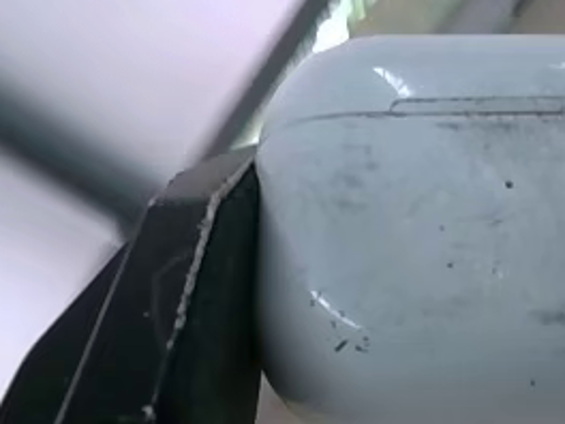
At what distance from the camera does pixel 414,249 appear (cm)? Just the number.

8.1

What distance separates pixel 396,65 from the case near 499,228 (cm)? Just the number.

2.2

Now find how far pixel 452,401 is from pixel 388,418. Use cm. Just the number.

0.7

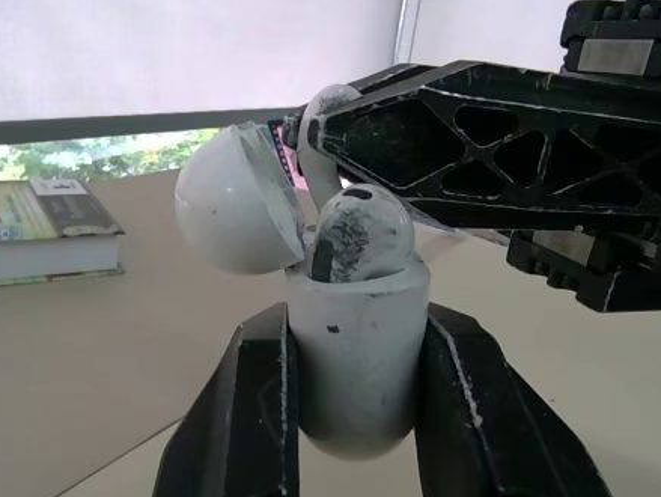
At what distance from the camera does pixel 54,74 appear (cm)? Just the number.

72.4

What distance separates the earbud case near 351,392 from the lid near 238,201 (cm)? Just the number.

3.0

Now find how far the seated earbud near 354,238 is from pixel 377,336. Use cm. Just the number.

1.3

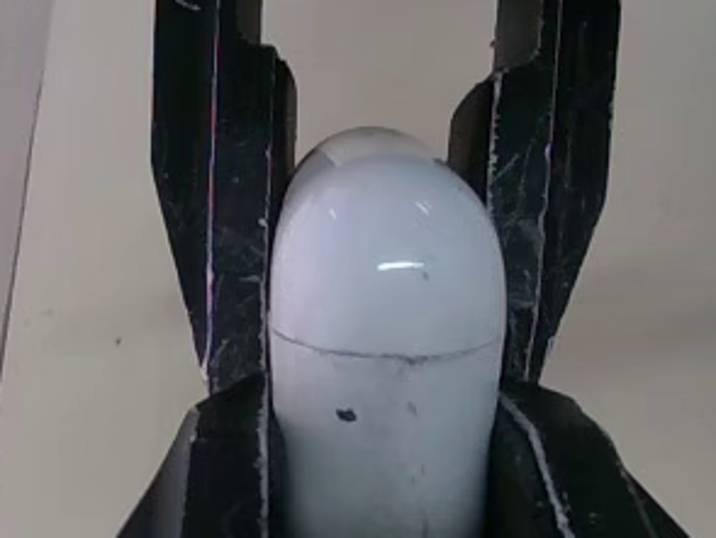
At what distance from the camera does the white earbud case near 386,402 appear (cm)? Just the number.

7.6

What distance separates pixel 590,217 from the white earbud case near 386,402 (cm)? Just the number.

4.6

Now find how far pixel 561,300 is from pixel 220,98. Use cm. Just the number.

4.5

